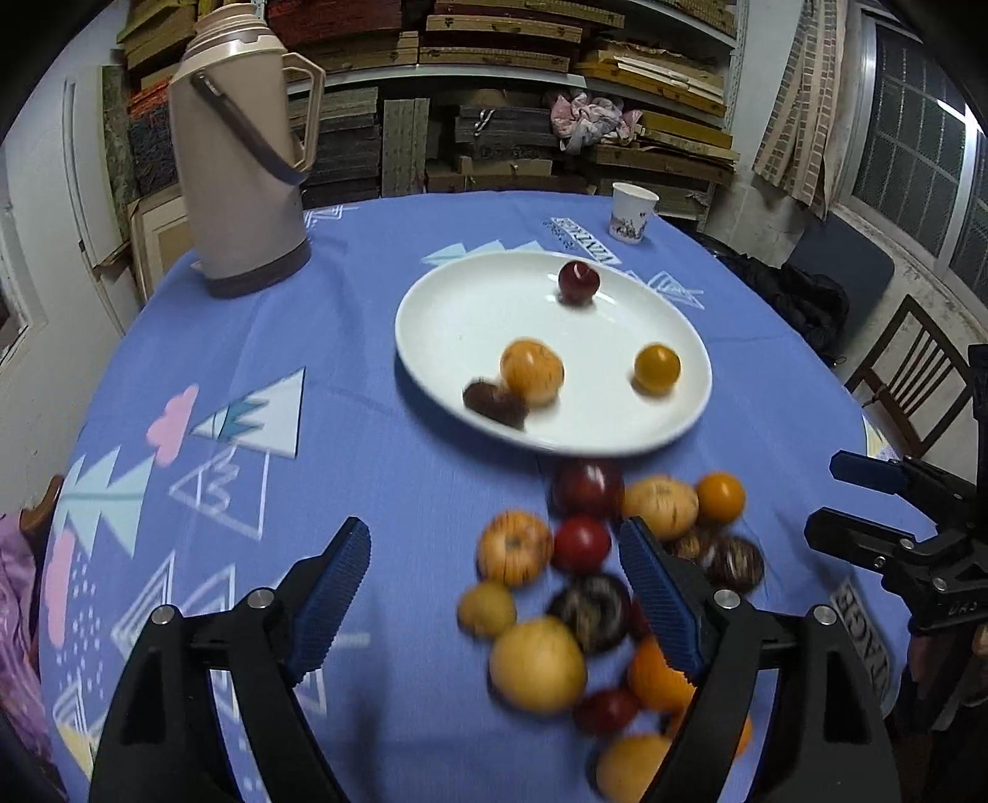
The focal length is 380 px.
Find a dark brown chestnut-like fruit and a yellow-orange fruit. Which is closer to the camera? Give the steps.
Dark brown chestnut-like fruit: at (494, 402), depth ≈ 22.2 cm
Yellow-orange fruit: at (656, 369), depth ≈ 26.6 cm
Depths: 22.2 < 26.6
Closer to the camera: dark brown chestnut-like fruit
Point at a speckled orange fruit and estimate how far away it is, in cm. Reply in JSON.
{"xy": [531, 371], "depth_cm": 24.1}
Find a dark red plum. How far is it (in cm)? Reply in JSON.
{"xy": [579, 283], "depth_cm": 34.3}
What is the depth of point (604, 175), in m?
1.21
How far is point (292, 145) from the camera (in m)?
0.31
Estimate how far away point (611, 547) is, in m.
0.21
